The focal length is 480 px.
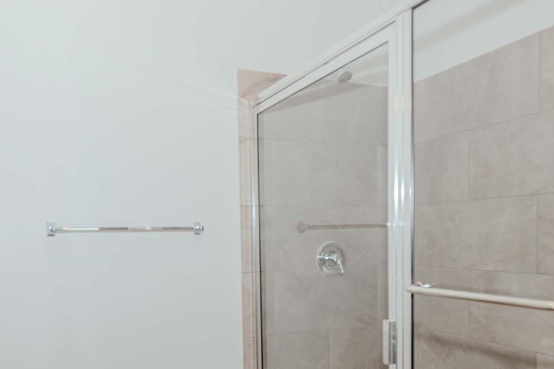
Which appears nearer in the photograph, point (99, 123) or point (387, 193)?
point (387, 193)

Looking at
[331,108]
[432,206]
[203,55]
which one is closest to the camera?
[432,206]

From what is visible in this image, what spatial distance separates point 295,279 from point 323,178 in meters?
0.42

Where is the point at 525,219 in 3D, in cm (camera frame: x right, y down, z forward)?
(63, 10, 131)

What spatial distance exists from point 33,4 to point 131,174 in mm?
693

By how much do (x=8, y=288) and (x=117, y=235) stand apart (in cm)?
43

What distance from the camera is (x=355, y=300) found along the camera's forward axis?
1591mm

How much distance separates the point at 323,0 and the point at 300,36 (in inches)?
8.8

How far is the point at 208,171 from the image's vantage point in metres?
2.01

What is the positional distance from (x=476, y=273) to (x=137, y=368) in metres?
1.27

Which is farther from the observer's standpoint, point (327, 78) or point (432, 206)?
point (327, 78)

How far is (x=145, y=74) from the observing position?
194 centimetres

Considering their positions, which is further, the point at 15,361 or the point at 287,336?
the point at 287,336

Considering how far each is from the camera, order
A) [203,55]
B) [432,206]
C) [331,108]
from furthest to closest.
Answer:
[203,55] > [331,108] > [432,206]

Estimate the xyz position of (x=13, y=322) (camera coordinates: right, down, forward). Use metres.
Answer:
(-0.94, 0.49, 1.58)

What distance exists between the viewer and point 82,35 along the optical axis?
1.84m

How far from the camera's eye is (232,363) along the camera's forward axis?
77.7 inches

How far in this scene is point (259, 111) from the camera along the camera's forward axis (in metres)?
2.11

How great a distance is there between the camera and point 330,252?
1701 mm

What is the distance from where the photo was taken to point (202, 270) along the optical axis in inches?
76.8

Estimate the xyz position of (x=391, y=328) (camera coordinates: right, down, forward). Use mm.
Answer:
(323, 413, 1362)

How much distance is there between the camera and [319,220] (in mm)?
1754

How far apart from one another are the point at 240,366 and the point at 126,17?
150 cm
